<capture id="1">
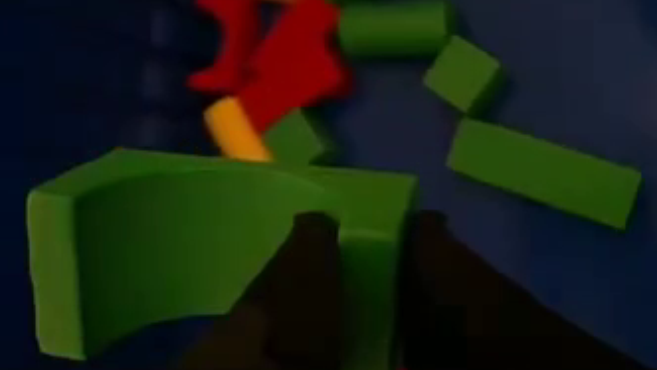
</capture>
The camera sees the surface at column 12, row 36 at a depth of 28.1 centimeters.
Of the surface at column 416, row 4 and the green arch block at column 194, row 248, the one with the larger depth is the surface at column 416, row 4.
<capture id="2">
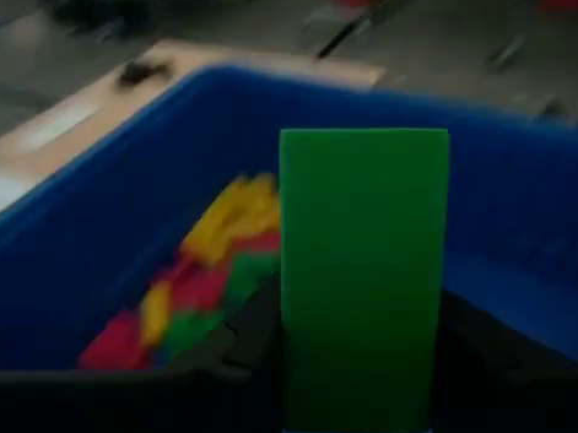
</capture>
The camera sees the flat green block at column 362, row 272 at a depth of 7.9 centimeters.
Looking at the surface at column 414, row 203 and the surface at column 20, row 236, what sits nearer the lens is the surface at column 414, row 203.
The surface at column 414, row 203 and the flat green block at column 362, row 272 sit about 1.7 centimeters from each other.
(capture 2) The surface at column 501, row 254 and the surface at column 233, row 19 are 318.3 centimeters apart.
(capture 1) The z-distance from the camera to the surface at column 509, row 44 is 34.5 centimeters.
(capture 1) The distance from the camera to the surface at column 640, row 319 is 31.4 centimeters.
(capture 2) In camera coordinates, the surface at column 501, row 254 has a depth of 47.9 centimeters.
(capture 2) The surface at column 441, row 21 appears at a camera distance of 268.0 centimeters.
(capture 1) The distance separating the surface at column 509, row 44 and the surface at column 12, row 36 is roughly 25.0 centimeters.
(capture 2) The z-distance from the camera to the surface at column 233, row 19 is 314.4 centimeters.
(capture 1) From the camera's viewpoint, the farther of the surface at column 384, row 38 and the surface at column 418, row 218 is the surface at column 384, row 38.
